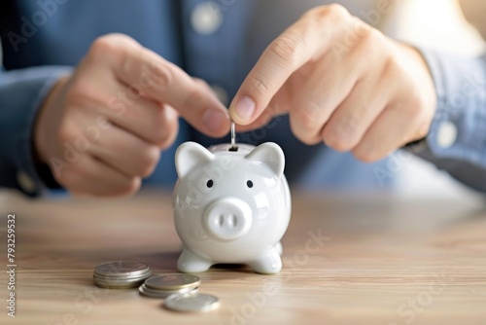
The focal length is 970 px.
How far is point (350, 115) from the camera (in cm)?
52.7
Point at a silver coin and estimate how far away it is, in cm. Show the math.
Pixel: (163, 292)
Opposite edges: (139, 291), (196, 291)
Span in the image = 196 − 139 = 57 px
True span ≈ 2.6 cm
Distance = focal length × true span ÷ span in the image = 970 × 2.6 ÷ 57 = 44.2 cm
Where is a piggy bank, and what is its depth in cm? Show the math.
Pixel: (230, 205)
Opposite edges: (227, 144), (233, 263)
Span in the image = √((233 − 227)² + (263 − 144)²) = 119 px
True span ≈ 5.6 cm
Distance = focal length × true span ÷ span in the image = 970 × 5.6 ÷ 119 = 45.6 cm
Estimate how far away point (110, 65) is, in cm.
56.5
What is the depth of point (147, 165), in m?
0.583
